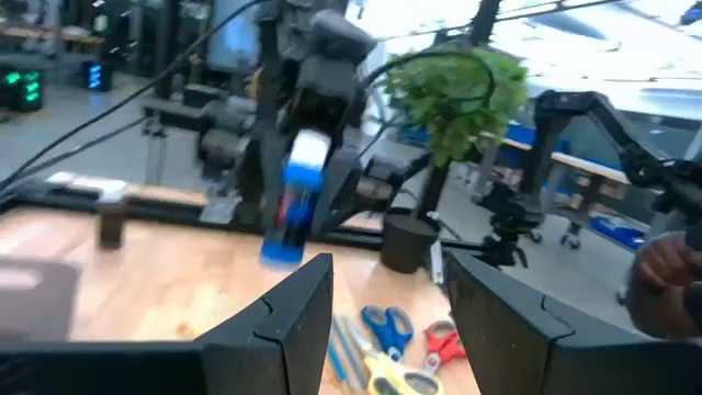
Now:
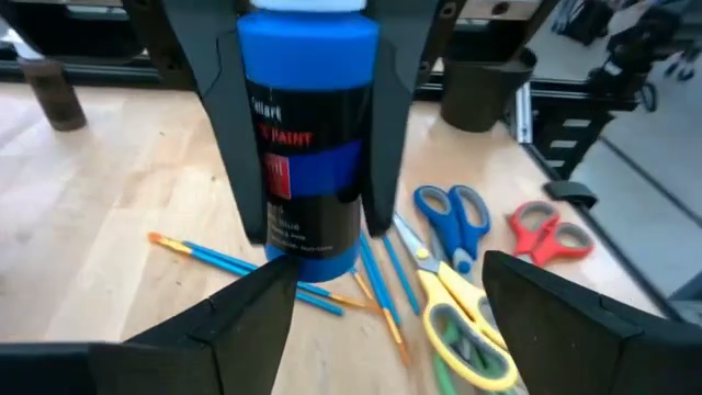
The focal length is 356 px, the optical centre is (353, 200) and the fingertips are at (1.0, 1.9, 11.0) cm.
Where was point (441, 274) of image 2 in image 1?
[380, 360]
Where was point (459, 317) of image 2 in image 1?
[391, 385]
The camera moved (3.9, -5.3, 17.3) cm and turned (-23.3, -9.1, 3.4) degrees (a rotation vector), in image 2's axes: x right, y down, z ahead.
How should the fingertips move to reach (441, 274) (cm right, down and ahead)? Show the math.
Same point in image 1: (380, 360)
Lens distortion: small
Corrected for the turn = (380, 360) rotated by (23.3, 9.1, -3.4) degrees = (439, 204)
Parallax in y = 204 - 274 = -70 px
Pixels from centre = 204 - 200 = 4 px
Depth = (focal length × move down - pixels from centre × move ahead) / parallax = (356 × (-5.3) - 4 × 17.3) / (-70) = (-1886.8 - 69.2) / (-70) = -1956 / (-70) = 27.9 cm
Right of the camera = (x - centre x) × depth / focal length = (441 - 353) × 27.9 / 356 = 6.9 cm
Down from the camera = (y - centre y) × depth / focal length = (274 - 200) × 27.9 / 356 = 5.8 cm
From the fingertips = (right, down, depth) - fingertips = (6.9, 5.8, 27.9) - (1.0, 1.9, 11.0) = (5.9, 3.9, 16.9) cm
If I closed now, would that point be between the fingertips? no
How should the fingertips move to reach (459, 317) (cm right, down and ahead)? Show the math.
Same point in image 1: (391, 385)
Lens distortion: small
Corrected for the turn = (391, 385) rotated by (23.3, 9.1, -3.4) degrees = (449, 225)
Parallax in y = 225 - 317 = -92 px
Pixels from centre = 225 - 200 = 25 px
Depth = (focal length × move down - pixels from centre × move ahead) / parallax = (356 × (-5.3) - 25 × 17.3) / (-92) = (-1886.8 - 432.5) / (-92) = -2319.3 / (-92) = 25.2 cm
Right of the camera = (x - centre x) × depth / focal length = (459 - 353) × 25.2 / 356 = 7.5 cm
Down from the camera = (y - centre y) × depth / focal length = (317 - 200) × 25.2 / 356 = 8.3 cm
From the fingertips = (right, down, depth) - fingertips = (7.5, 8.3, 25.2) - (1.0, 1.9, 11.0) = (6.5, 6.4, 14.2) cm
If I closed now, would that point be between the fingertips? no
